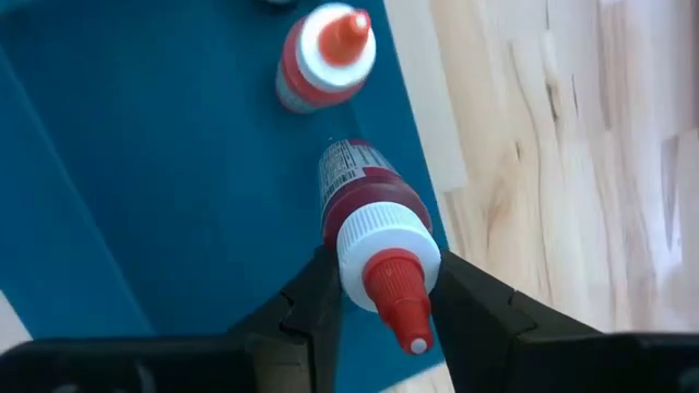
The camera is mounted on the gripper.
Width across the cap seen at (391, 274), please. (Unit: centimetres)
1.2cm
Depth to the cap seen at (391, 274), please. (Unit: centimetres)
8.4cm
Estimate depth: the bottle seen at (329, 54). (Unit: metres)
0.119m
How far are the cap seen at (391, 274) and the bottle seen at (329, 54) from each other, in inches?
3.0in
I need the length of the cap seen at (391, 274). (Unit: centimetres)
2.5cm
